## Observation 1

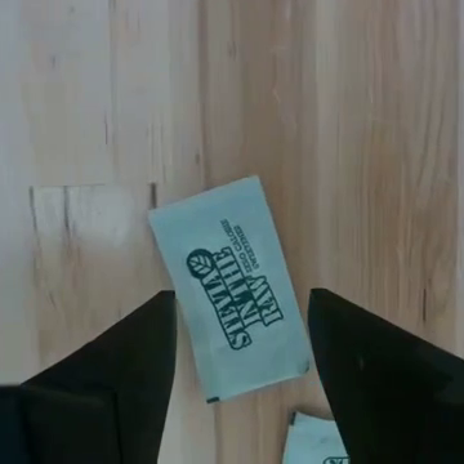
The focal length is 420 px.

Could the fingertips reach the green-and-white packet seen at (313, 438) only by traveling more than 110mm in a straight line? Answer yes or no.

no

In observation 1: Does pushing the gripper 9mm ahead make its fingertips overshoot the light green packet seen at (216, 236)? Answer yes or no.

no

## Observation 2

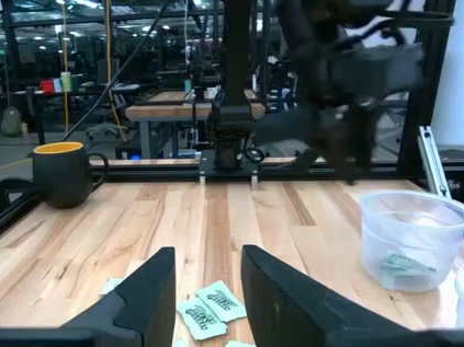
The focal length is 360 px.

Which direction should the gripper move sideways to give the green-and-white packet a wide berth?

left

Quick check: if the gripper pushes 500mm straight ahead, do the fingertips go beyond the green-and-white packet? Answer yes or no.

yes

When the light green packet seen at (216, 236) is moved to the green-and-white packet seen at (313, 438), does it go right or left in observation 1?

right

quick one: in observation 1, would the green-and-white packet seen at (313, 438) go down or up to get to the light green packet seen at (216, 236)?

up

